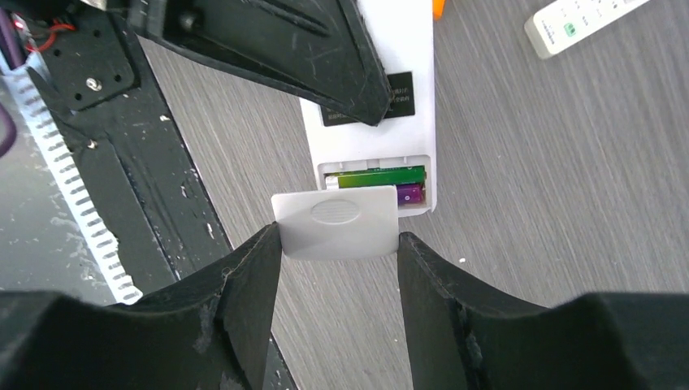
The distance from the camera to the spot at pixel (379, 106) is 13cm.
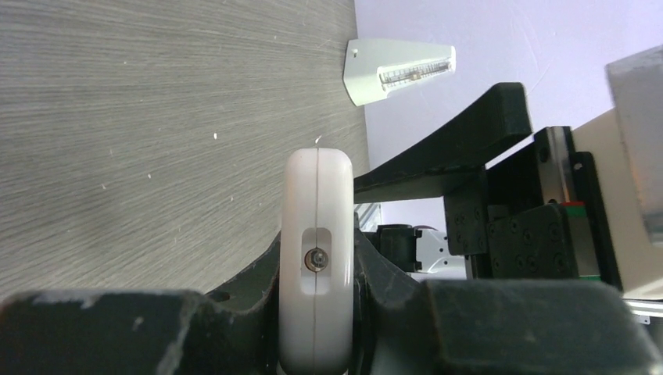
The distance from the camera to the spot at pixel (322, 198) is 8cm.
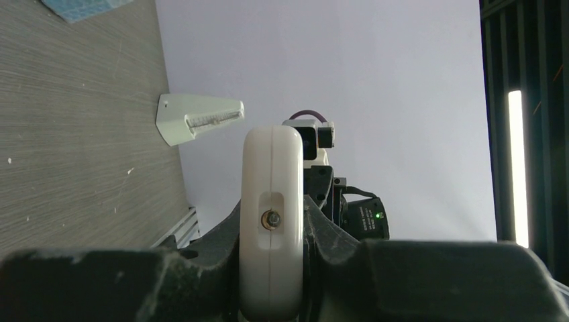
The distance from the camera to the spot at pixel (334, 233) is 9cm.
